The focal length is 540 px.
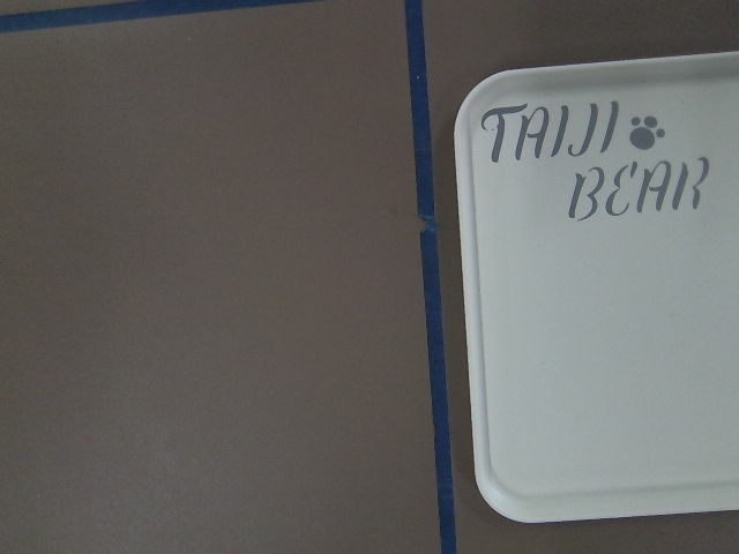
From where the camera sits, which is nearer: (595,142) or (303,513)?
(595,142)

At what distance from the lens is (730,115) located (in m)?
0.304

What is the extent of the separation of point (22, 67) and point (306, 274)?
0.679 feet

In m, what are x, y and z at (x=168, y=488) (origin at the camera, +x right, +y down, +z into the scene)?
(-0.129, 0.134, 0.343)

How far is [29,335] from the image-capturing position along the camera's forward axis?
334 mm

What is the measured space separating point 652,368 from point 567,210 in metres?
0.109

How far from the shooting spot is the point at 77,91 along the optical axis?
12.44 inches

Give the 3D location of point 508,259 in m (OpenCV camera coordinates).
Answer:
(0.082, -0.012, 0.317)

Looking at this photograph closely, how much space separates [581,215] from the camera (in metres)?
0.313

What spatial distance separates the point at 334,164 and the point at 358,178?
0.64 inches

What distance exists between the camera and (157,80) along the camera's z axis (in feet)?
1.029

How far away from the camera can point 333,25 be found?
1.006ft

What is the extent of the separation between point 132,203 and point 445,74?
20.0cm

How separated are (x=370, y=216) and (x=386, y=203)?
0.012 metres

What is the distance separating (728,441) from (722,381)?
0.038m

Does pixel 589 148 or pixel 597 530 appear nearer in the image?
pixel 589 148

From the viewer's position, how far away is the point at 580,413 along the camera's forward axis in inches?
12.82

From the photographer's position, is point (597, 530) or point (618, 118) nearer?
point (618, 118)

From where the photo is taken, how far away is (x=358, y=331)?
32.7 centimetres

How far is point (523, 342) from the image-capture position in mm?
321

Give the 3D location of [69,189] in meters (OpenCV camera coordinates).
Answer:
(-0.181, -0.054, 0.323)
